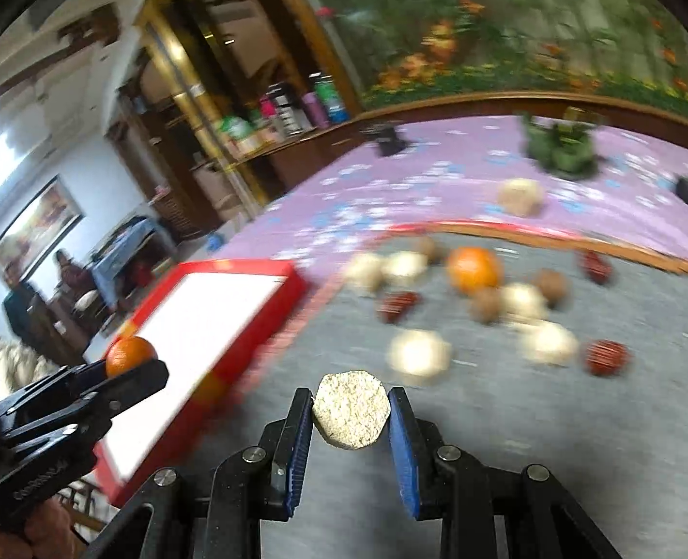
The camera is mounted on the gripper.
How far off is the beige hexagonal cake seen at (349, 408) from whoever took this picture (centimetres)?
10.3
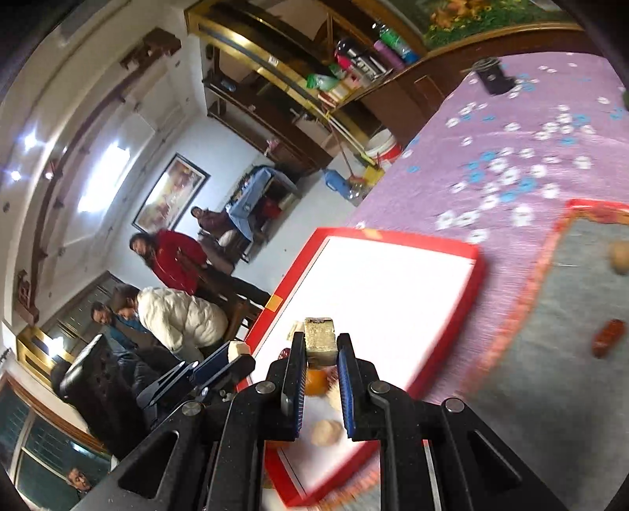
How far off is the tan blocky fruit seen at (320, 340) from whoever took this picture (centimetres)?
11.0
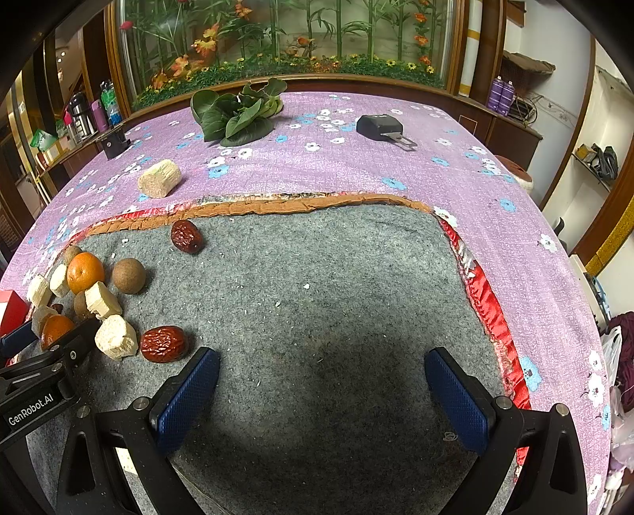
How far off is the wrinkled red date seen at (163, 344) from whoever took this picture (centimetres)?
9.9
